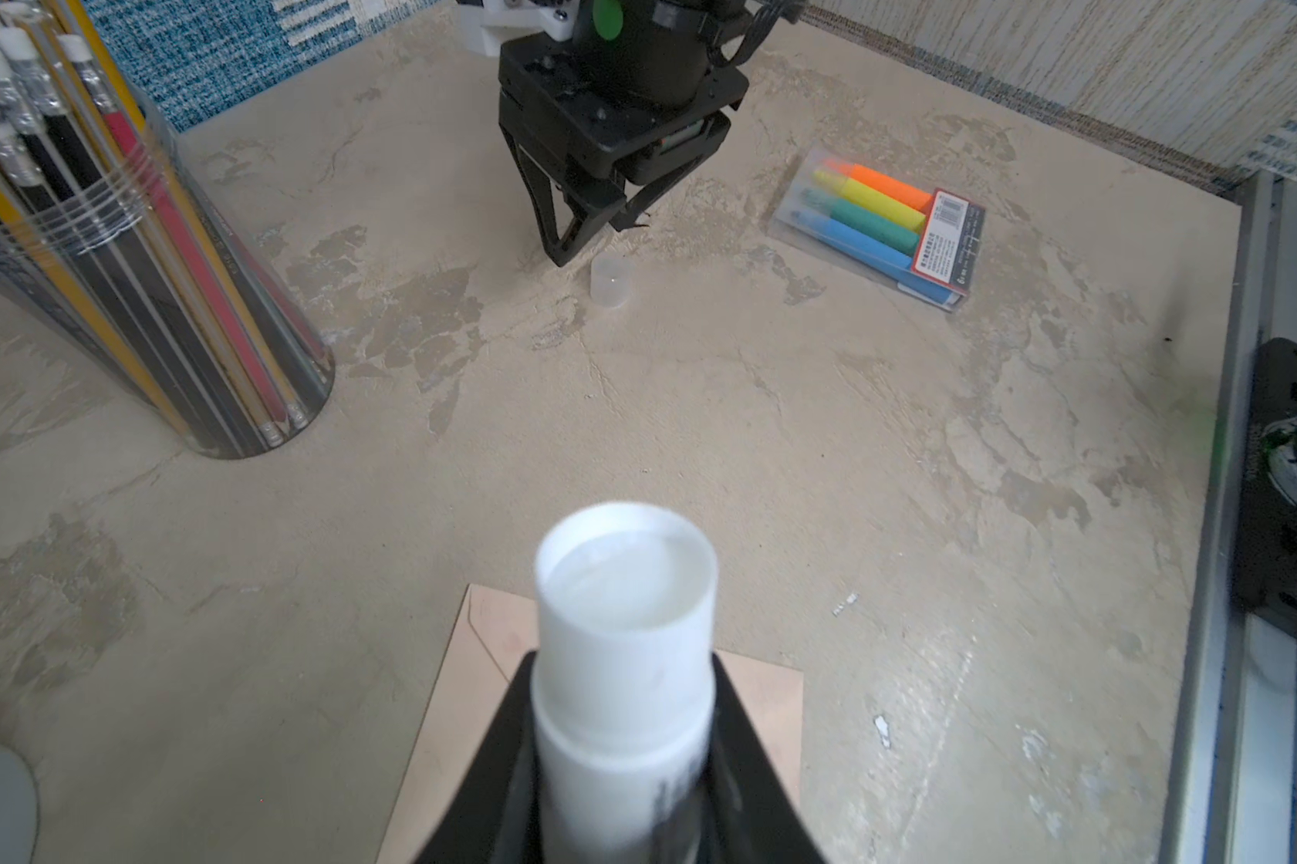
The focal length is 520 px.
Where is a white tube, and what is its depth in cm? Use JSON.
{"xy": [639, 653], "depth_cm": 5.8}
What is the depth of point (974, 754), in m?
0.227
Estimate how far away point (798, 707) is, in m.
0.232
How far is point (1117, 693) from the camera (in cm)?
24.2
